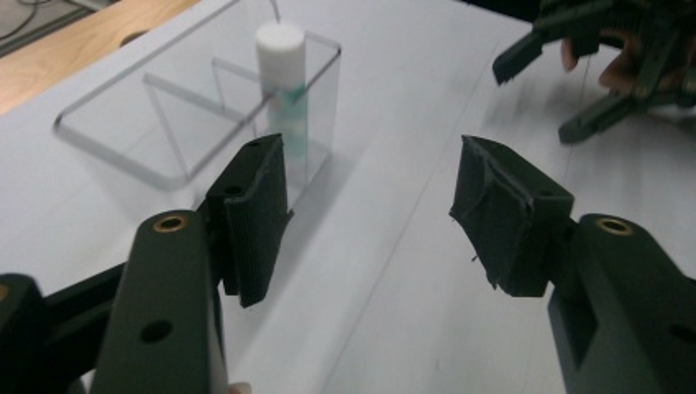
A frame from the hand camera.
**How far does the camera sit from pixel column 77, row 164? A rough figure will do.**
~25 cm

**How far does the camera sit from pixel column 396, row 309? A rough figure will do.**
~20 cm

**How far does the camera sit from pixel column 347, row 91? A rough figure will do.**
~31 cm

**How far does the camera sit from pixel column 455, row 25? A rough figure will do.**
~40 cm

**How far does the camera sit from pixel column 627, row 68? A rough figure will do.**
~26 cm

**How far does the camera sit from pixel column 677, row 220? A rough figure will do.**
~26 cm

